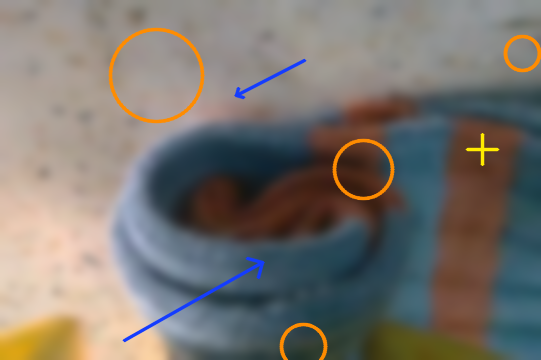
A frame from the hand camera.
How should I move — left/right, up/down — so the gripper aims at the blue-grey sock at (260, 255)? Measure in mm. 5 to the right, then 26 up
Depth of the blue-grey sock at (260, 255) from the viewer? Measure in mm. 72
